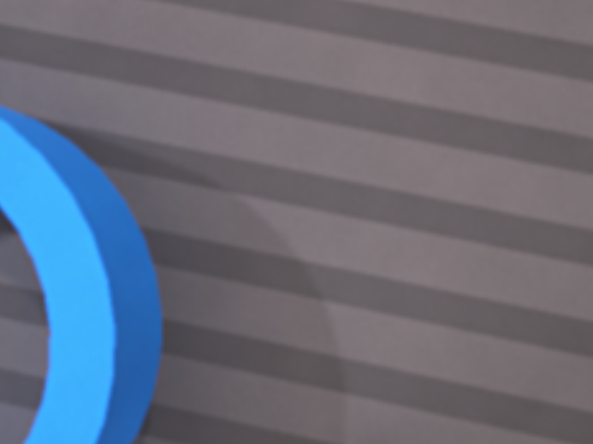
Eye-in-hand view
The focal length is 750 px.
Find the distance between the spot at (191,429) and the camera.
=> Around 0.162 m.
What's the camera depth reading for the spot at (578,109)?
=> 0.149 m or so.
How far do you reckon the spot at (39,378) is from the spot at (101,75)?
=> Straight line: 0.067 m.
depth of the spot at (70,8)
=> Approximately 0.169 m.
Estimate depth: the spot at (101,75).
=> It's roughly 0.168 m from the lens.
What's the range from the camera to the spot at (129,73)?
=> Maybe 0.166 m.
Distance between the spot at (191,429) and the spot at (70,8) please
=> 0.094 m
What distance is the spot at (39,378) from the camera at?
=> Its depth is about 0.168 m.
